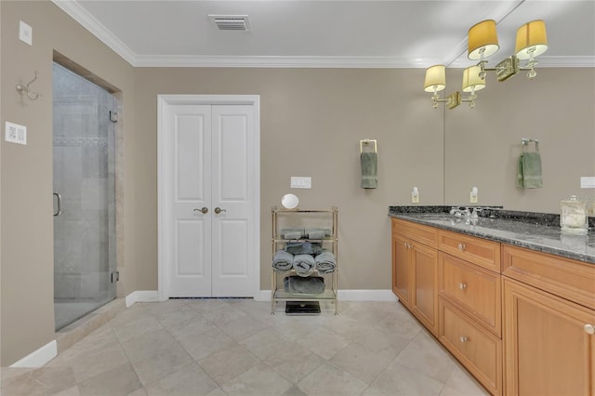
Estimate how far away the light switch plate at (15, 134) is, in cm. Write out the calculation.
Edges: (15, 123), (15, 143)
Physical size ≈ 12.3 cm
Size in pixels = 143 - 123 = 20 px
Focal length ≈ 250 px
Depth = focal length * physical size / size in pixels = 250 * 12.3 / 20 = 153.8 cm
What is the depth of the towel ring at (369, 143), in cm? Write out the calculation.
Edges: (359, 145), (377, 145)
Physical size ≈ 18.7 cm
Size in pixels = 377 - 359 = 18 px
Depth = focal length * physical size / size in pixels = 250 * 18.7 / 18 = 259.7 cm
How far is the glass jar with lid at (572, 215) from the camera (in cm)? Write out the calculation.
Edges: (574, 195), (574, 234)
Physical size ≈ 21.3 cm
Size in pixels = 234 - 195 = 39 px
Depth = focal length * physical size / size in pixels = 250 * 21.3 / 39 = 136.5 cm
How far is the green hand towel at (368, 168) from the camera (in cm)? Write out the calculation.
Edges: (368, 151), (368, 189)
Physical size ≈ 38.0 cm
Size in pixels = 189 - 151 = 38 px
Depth = focal length * physical size / size in pixels = 250 * 38.0 / 38 = 250.0 cm
